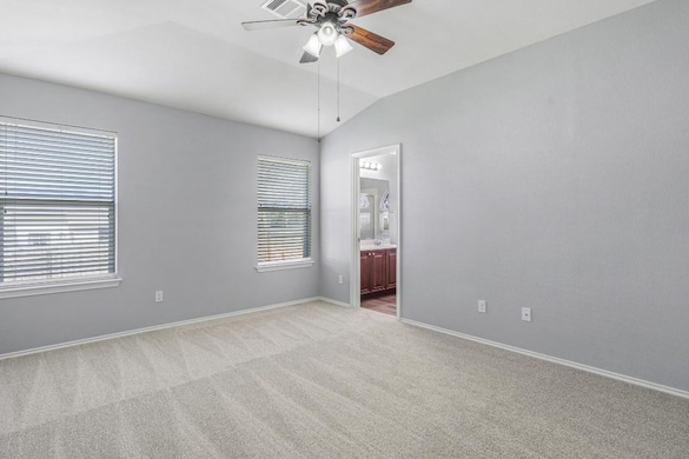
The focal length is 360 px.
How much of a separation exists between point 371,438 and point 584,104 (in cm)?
303

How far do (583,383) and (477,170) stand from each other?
2049 millimetres

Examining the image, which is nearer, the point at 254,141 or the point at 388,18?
the point at 388,18

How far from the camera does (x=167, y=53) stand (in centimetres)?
316

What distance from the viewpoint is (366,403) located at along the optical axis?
248 centimetres

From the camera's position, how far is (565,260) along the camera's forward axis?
10.4 ft

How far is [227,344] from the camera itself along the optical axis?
3611 mm

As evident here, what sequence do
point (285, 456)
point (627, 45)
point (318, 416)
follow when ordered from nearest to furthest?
point (285, 456) < point (318, 416) < point (627, 45)

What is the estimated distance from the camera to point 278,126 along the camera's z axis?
16.3 feet

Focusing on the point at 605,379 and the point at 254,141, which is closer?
the point at 605,379

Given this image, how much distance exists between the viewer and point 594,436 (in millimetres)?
2146

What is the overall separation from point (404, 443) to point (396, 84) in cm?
362

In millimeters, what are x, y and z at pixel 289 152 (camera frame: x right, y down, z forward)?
(-814, -1127, 5246)

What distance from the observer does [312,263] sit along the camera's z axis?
554 centimetres

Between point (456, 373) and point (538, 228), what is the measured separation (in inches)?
58.6

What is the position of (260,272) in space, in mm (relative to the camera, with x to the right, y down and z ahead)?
(-1158, 591, 4956)

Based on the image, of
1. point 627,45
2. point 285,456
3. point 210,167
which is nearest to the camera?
point 285,456

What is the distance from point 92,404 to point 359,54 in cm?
363

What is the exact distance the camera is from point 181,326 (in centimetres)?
417

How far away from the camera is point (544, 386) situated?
2776mm

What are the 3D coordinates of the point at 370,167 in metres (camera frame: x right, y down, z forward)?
(0.47, -1.14, 6.68)

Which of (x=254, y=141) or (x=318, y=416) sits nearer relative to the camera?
(x=318, y=416)

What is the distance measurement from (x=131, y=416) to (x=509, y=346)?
3.20 meters
